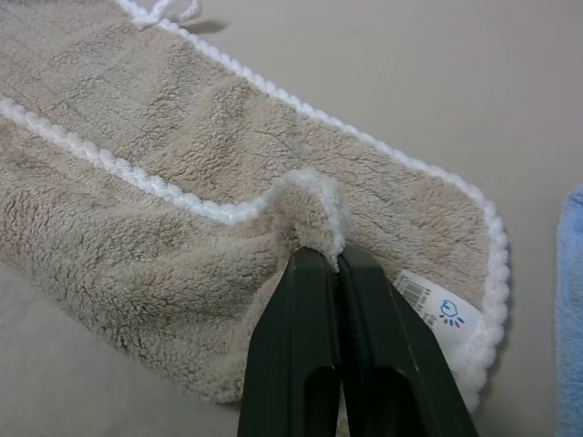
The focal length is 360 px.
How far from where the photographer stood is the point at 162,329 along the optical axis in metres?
0.096

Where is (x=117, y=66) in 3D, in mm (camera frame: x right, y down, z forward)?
(-75, -67, 156)

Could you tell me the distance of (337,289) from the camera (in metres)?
0.077

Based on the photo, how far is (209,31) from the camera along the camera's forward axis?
0.191 meters

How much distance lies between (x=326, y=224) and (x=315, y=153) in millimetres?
56

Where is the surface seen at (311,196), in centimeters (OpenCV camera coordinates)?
(0.6, -0.5, 8.8)

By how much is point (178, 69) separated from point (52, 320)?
4.29 inches

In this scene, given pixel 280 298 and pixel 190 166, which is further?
pixel 190 166

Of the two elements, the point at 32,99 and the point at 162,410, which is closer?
the point at 162,410

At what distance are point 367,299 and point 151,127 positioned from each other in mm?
108

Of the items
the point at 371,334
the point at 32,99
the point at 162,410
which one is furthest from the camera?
the point at 32,99

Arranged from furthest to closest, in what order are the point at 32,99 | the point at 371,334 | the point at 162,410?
the point at 32,99, the point at 162,410, the point at 371,334

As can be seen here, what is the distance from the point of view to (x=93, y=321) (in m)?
0.098

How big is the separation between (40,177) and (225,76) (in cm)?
8.2

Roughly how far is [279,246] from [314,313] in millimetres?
35

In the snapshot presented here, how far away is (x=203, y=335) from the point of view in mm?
96

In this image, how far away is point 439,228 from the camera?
4.69 inches

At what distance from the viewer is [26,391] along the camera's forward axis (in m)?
0.104

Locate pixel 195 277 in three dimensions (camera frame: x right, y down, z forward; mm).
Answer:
(-25, 16, 98)

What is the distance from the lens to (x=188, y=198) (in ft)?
0.392

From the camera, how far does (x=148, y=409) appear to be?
95mm

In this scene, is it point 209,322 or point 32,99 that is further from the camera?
point 32,99
